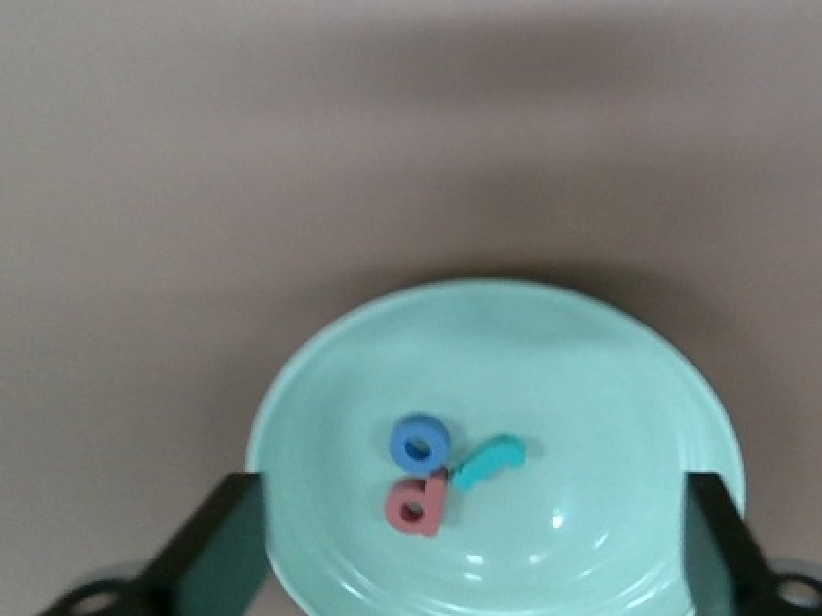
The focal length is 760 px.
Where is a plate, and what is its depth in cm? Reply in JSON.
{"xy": [550, 568], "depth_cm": 33.4}
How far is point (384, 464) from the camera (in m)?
0.320
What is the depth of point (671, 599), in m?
0.319
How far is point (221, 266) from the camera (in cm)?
30.0
